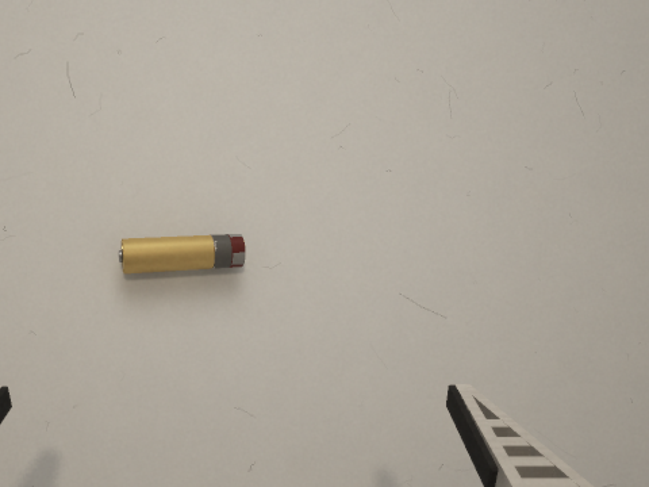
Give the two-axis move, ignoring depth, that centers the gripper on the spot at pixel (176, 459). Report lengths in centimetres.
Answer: Left 2.5 cm; down 7.4 cm
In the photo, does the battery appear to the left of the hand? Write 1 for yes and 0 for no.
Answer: 1
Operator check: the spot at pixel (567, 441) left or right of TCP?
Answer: Right
